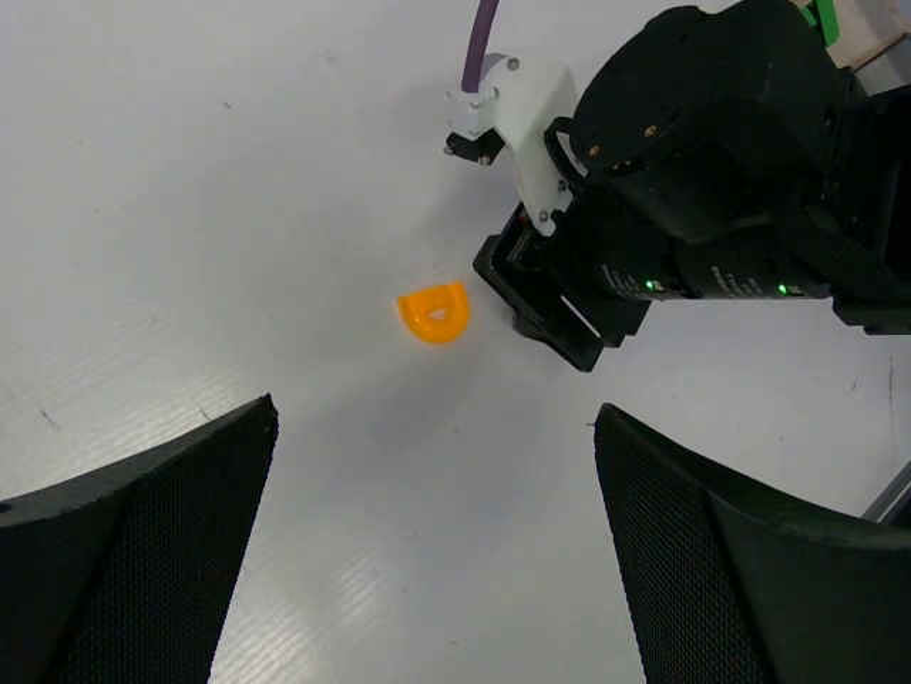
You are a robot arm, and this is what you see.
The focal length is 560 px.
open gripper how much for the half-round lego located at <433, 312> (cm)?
Around 4.7 cm, I'd say.

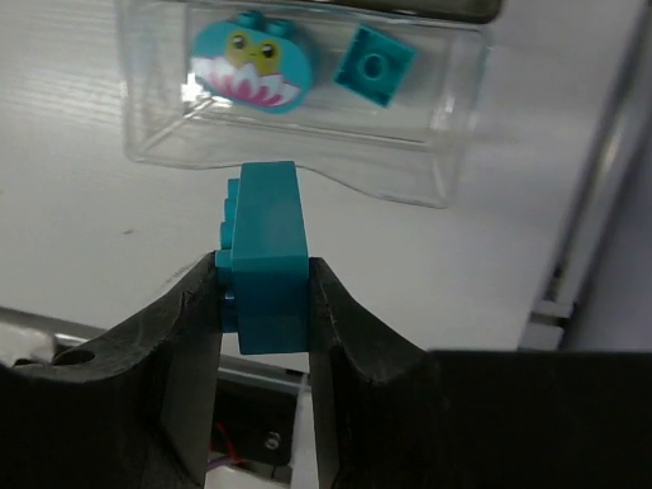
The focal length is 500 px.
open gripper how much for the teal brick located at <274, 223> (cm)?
Around 2.5 cm, I'd say.

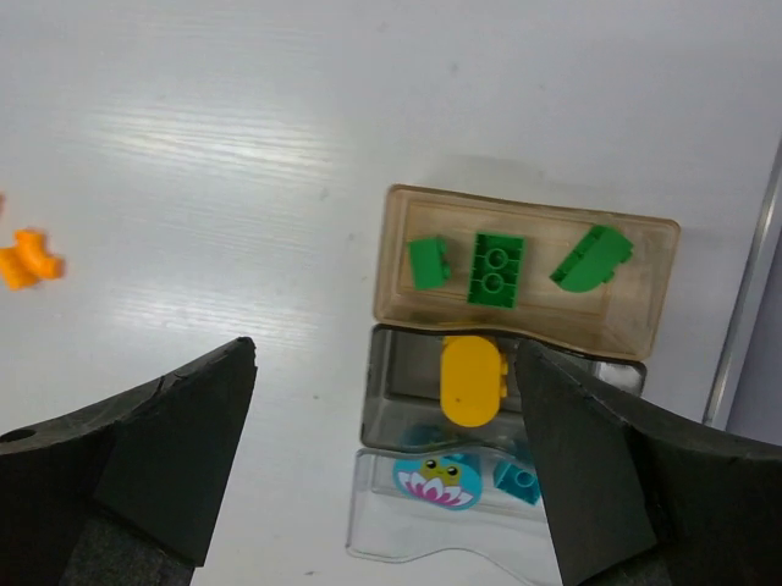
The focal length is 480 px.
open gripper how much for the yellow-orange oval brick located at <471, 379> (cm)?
Around 4.2 cm, I'd say.

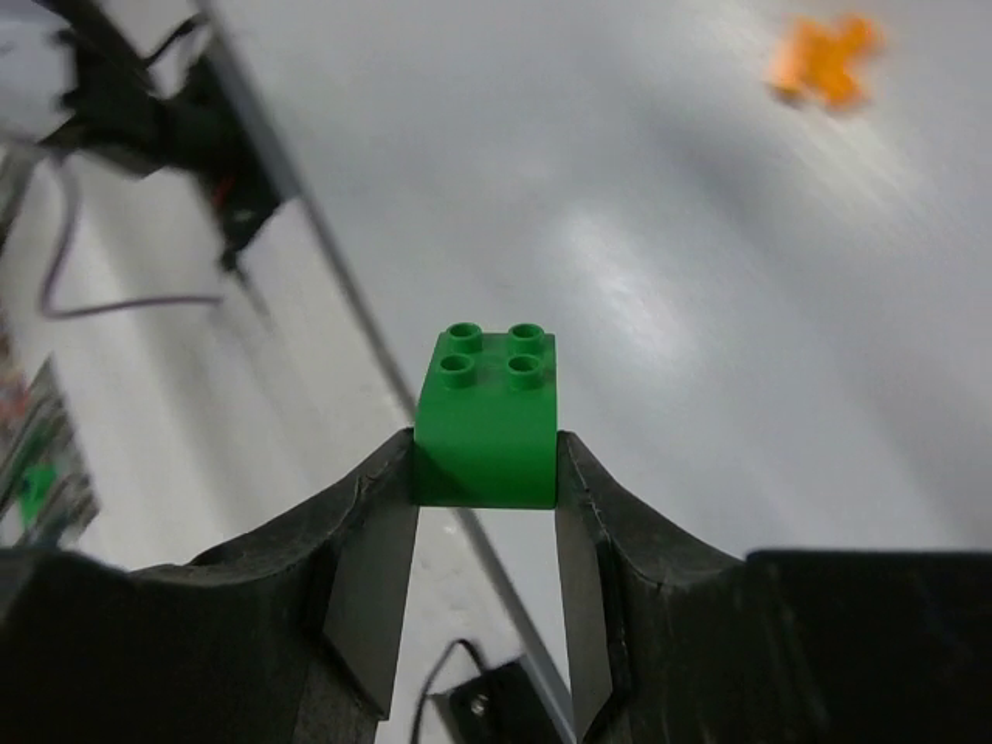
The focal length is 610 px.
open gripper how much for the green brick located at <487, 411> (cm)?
Around 3.1 cm, I'd say.

